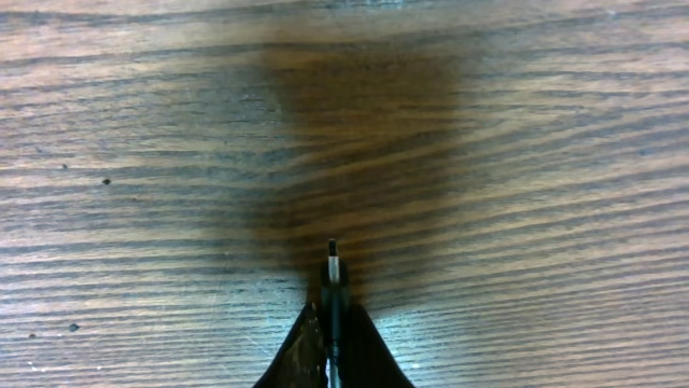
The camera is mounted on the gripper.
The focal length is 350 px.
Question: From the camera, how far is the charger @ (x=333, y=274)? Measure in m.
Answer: 0.091m.

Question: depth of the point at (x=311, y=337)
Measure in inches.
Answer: 2.8in.

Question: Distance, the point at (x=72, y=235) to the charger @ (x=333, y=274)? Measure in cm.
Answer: 7.0cm.

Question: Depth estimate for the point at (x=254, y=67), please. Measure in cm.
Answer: 7.7cm.

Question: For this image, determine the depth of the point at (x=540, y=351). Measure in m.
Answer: 0.103m.

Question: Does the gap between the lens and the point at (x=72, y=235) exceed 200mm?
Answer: No.

